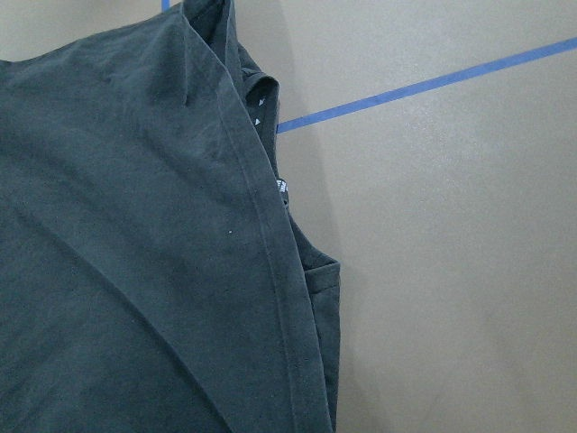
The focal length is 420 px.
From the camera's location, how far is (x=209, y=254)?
0.310 m

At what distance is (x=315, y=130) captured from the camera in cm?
34.7

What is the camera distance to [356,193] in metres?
0.314

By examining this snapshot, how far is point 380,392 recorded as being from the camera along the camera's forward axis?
0.836 ft

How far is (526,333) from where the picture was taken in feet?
0.816

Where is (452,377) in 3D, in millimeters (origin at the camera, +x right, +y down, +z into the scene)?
(97, 97, 249)

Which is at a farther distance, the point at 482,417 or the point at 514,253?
the point at 514,253

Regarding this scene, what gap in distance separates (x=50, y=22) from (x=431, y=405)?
0.582m

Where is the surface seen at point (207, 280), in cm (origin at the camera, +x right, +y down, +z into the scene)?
(-5.9, 4.7, 30.2)

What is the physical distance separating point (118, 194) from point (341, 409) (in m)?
0.244

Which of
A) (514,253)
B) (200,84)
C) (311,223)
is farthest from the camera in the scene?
(200,84)

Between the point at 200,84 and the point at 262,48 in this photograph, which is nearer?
the point at 200,84

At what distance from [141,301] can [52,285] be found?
3.38 inches

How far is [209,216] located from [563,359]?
0.819 ft

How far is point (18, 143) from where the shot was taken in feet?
1.363

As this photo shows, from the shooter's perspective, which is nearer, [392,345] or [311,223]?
[392,345]

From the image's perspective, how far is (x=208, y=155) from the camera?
343 millimetres

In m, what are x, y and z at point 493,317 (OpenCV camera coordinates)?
(0.126, 0.063, 0.257)

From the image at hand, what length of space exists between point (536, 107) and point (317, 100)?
0.168m

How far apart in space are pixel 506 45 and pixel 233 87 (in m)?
0.223

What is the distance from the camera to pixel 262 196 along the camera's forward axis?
1.004 feet

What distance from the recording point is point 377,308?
0.907ft

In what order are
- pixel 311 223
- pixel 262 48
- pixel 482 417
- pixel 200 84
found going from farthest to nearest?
1. pixel 262 48
2. pixel 200 84
3. pixel 311 223
4. pixel 482 417
